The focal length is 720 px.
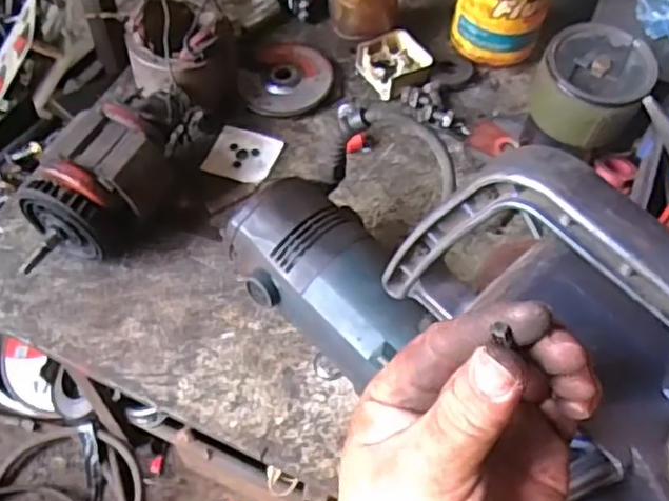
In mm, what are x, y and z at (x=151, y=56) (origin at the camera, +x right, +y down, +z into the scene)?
(-156, -166, 611)

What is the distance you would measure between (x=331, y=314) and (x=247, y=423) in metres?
0.11

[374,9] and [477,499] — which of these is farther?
[374,9]

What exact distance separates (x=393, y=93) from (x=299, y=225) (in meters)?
0.24

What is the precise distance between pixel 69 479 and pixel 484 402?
66.3cm

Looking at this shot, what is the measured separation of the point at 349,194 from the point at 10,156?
310mm

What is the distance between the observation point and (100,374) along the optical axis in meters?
0.53

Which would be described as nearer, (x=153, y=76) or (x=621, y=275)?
(x=621, y=275)

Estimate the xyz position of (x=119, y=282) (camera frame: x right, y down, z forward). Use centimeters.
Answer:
(-17.0, 2.5, 56.7)

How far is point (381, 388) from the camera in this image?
0.28 metres

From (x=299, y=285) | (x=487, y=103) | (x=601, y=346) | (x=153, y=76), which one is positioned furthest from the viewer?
(x=487, y=103)

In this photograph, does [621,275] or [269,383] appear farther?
[269,383]

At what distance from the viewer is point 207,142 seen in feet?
2.10

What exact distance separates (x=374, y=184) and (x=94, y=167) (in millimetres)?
237

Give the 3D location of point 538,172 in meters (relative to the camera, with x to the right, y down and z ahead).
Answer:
(0.089, -0.034, 0.314)

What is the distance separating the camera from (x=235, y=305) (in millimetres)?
563

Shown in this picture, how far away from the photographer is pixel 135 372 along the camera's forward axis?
529 millimetres

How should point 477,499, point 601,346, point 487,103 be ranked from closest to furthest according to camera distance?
point 477,499 < point 601,346 < point 487,103

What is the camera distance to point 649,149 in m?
0.58

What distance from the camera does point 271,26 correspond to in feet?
2.42

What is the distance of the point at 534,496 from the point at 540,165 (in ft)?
0.46

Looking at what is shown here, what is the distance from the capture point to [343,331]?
46.6 centimetres

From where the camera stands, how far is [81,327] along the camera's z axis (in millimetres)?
545
